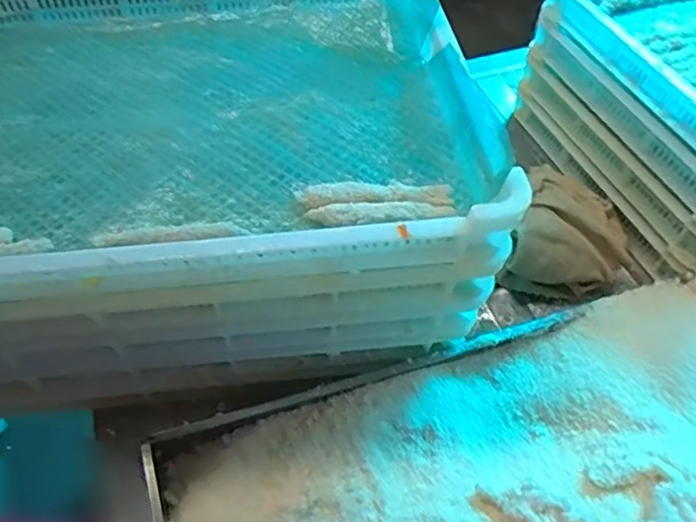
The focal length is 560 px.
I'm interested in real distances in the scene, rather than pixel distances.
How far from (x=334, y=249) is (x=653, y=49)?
515 mm

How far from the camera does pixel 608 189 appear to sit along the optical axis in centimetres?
76.9

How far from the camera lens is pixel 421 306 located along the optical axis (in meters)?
0.51

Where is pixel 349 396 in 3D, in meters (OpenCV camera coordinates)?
(0.000, 0.133, 0.565)

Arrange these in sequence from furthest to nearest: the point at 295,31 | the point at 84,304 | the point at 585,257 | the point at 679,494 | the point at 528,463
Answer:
the point at 585,257, the point at 295,31, the point at 528,463, the point at 679,494, the point at 84,304

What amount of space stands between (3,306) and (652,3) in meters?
0.84

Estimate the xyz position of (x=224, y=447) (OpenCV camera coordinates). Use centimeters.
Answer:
(-12.0, 17.8, 54.2)

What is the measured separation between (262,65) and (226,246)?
0.26m

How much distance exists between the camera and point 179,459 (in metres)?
0.56

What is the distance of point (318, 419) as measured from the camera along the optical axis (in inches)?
21.86

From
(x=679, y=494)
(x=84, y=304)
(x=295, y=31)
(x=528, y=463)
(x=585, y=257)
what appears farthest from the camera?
(x=585, y=257)

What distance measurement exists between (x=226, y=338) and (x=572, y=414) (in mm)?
334

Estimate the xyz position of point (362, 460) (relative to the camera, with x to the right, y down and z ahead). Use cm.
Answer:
(1.1, 18.4, 53.3)

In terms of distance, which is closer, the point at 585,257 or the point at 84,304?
the point at 84,304

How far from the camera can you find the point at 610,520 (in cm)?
48.5

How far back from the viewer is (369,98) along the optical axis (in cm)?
54.9

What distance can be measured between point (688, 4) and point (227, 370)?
756 millimetres

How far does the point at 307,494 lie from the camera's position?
1.671ft

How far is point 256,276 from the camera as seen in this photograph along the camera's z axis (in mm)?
446

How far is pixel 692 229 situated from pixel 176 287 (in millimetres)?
567

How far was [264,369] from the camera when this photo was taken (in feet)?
1.89

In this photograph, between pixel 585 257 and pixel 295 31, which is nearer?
pixel 295 31

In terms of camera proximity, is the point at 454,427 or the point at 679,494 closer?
the point at 679,494
